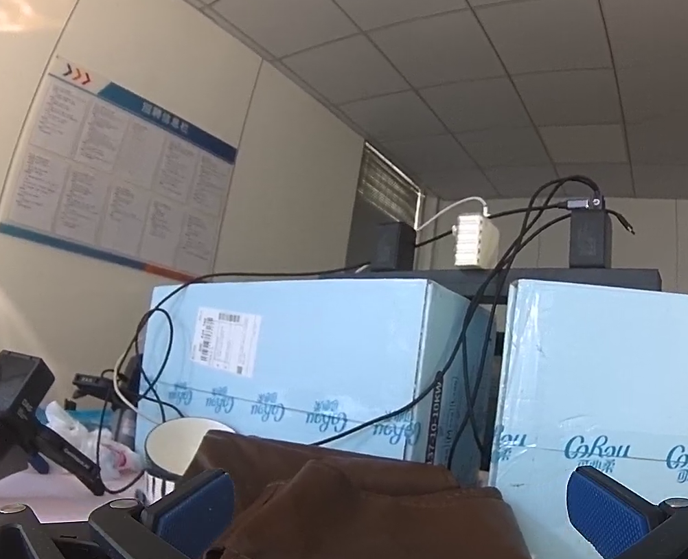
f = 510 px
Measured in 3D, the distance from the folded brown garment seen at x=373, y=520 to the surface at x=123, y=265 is 7 feet.
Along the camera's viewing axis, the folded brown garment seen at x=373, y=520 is 1 foot out.
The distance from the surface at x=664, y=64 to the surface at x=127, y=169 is 9 feet.
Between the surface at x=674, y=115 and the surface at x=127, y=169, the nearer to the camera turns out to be the surface at x=127, y=169.
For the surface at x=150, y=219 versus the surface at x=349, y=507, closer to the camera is the surface at x=349, y=507.
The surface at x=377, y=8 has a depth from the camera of 8 feet.
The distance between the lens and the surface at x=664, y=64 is 7 feet.
